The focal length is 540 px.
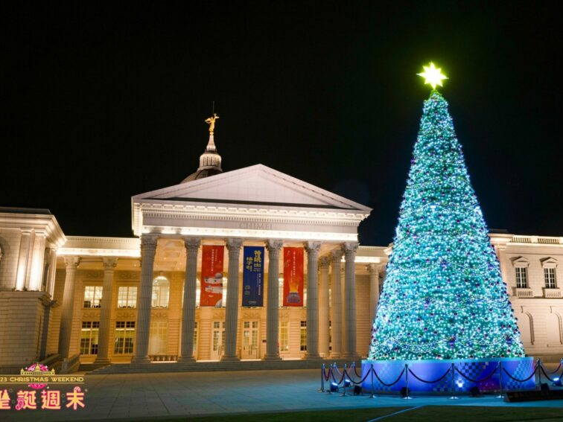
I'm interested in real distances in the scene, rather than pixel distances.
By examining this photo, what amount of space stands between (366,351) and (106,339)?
2316 cm

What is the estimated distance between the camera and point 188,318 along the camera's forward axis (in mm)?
35499

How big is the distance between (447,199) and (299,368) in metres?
20.7

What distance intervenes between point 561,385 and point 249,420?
12.9 metres

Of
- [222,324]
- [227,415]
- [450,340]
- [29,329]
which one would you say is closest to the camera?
[227,415]

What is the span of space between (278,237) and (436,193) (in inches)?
770

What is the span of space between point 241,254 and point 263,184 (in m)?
6.53

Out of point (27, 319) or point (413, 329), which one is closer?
point (413, 329)

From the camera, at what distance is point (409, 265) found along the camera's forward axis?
18.7 m

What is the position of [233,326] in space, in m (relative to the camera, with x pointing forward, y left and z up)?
(36.13, 3.20, -7.70)

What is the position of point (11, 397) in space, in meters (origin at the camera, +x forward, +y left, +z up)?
(19.33, 9.55, -6.59)

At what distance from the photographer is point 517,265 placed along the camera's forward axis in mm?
45402

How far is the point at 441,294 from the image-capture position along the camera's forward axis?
17916 millimetres

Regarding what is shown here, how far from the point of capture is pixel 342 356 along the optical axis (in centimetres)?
3805

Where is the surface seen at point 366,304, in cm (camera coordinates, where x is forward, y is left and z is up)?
(5042, -791, -870)

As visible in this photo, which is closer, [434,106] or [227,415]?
[227,415]

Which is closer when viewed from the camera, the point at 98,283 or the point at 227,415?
the point at 227,415

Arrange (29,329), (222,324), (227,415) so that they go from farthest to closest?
(222,324) → (29,329) → (227,415)

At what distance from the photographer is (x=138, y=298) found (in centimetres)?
3622

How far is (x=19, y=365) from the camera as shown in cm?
3300

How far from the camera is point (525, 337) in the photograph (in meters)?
44.7

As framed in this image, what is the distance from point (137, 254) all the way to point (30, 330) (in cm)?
1051

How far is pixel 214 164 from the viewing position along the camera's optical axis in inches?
2445
